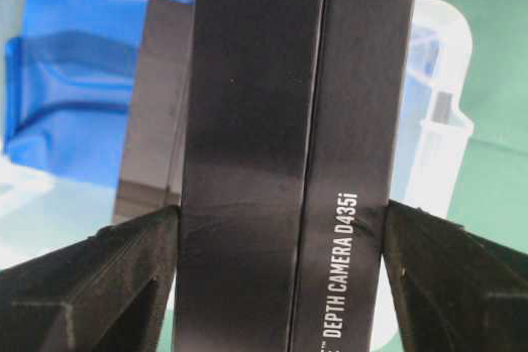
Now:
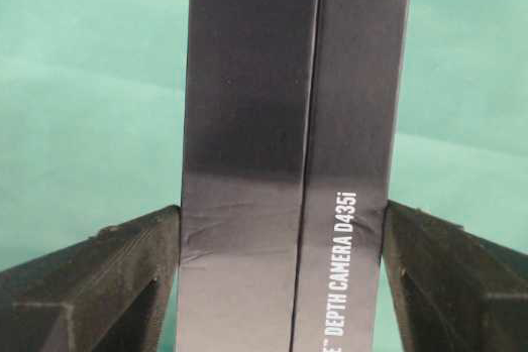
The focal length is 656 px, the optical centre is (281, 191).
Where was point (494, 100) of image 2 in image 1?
out of view
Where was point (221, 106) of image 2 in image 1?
moved
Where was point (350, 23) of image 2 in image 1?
moved
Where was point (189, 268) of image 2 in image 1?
moved
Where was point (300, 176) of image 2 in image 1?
moved
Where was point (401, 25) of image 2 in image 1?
moved
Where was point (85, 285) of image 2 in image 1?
on the gripper
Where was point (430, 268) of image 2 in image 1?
on the gripper
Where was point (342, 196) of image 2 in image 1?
moved
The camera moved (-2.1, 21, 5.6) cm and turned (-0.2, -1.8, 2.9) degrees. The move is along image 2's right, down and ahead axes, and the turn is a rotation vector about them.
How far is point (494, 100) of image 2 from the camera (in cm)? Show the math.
In image 1: out of view, so can't triangulate
Estimated depth ≈ 47.2 cm
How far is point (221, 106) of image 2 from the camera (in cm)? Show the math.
In image 1: it moved, so can't triangulate
Estimated depth ≈ 14.4 cm
